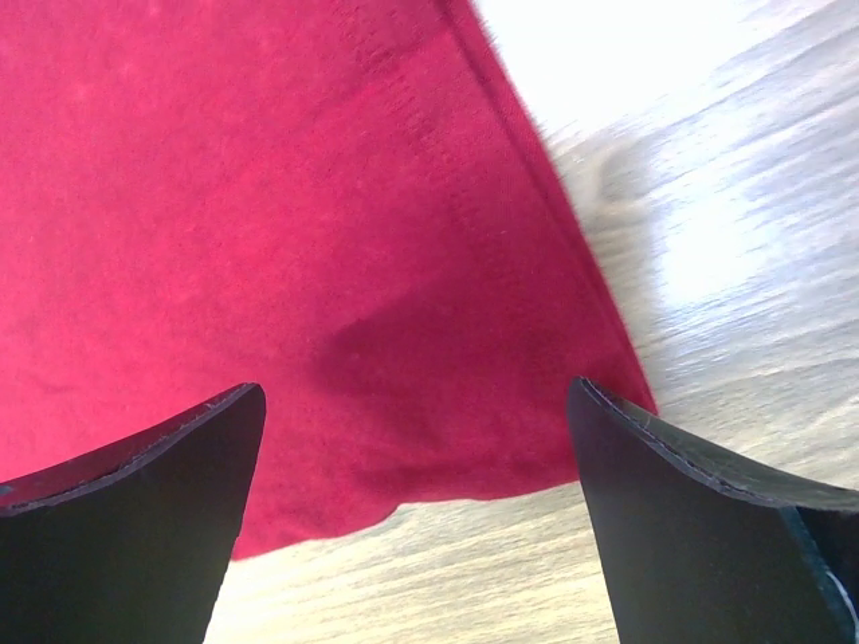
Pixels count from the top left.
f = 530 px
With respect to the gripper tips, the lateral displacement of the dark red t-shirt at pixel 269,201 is 4 centimetres left.
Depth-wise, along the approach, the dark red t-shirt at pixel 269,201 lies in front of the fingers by 5 centimetres.
